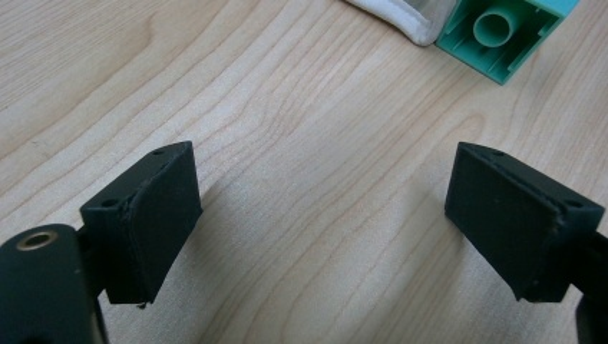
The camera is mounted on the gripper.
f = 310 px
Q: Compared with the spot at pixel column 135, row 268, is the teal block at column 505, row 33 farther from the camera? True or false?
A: True
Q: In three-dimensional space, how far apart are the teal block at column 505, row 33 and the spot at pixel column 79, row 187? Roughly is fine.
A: Roughly 15 cm.
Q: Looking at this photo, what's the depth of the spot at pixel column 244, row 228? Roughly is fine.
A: It's 10 cm away.
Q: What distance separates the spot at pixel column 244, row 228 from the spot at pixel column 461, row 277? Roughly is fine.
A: About 7 cm, straight-line.
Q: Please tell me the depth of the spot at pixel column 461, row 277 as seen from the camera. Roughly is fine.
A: About 9 cm from the camera.
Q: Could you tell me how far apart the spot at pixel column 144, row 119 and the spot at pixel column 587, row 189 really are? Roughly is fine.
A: About 16 cm apart.
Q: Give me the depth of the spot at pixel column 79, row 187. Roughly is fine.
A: Its depth is about 10 cm.
